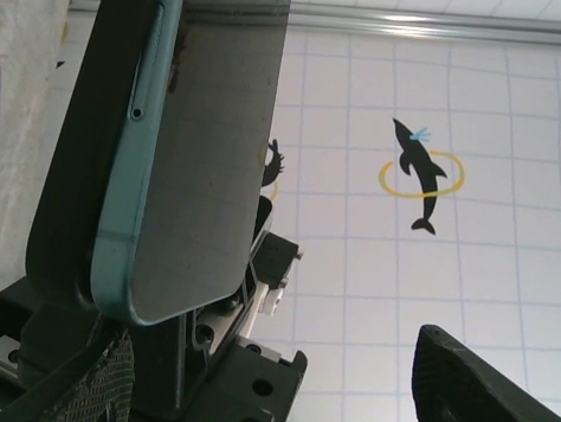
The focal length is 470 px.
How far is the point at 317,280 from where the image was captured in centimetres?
68.5

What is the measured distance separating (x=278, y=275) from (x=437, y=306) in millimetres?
544

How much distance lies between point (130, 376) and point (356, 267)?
0.618 metres

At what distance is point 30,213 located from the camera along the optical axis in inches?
23.86

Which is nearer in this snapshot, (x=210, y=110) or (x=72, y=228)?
(x=72, y=228)

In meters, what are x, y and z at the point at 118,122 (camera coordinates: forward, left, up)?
(0.072, 0.026, 0.014)

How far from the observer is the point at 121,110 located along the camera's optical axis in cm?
7.2

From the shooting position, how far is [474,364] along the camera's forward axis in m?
0.076

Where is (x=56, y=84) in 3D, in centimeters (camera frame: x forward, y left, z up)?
(70.9, 35.3, 19.8)

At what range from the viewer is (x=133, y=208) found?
73 millimetres

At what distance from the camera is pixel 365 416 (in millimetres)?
653

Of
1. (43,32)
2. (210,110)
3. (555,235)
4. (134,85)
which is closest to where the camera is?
(134,85)

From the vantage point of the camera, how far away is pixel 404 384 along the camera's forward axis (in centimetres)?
66.6

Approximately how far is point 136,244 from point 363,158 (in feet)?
2.227

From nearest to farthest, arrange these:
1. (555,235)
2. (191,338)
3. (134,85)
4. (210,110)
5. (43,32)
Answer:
(134,85)
(210,110)
(191,338)
(43,32)
(555,235)

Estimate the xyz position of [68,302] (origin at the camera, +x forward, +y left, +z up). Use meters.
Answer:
(0.077, 0.036, -0.015)

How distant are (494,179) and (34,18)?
70.2 centimetres

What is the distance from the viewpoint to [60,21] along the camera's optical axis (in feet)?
2.133

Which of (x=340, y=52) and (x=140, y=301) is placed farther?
(x=340, y=52)

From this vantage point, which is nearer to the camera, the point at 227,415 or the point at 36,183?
the point at 227,415

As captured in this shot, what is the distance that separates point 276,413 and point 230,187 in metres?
0.071

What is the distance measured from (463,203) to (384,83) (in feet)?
0.750

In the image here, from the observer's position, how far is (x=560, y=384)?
68.3cm
